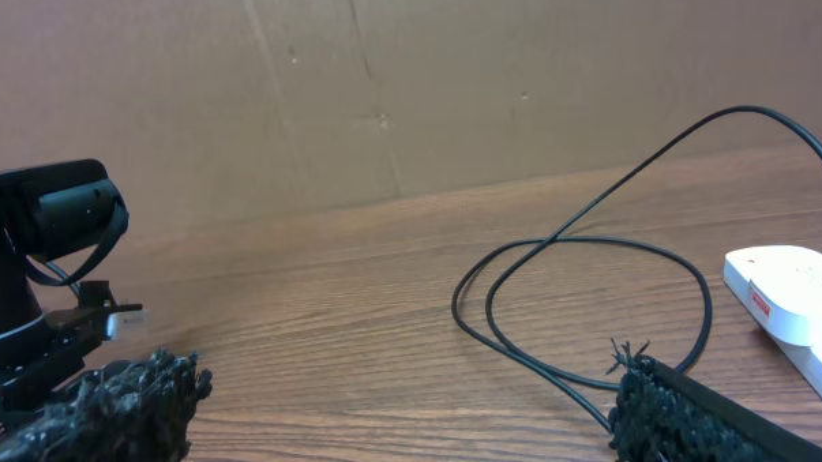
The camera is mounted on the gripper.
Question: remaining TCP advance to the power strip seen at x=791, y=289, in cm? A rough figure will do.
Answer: About 15 cm

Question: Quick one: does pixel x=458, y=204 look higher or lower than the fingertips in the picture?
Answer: Higher

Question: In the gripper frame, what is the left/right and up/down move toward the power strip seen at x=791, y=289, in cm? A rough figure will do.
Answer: Right by 23 cm, then down by 8 cm

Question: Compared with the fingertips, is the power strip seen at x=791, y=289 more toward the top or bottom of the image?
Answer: Top

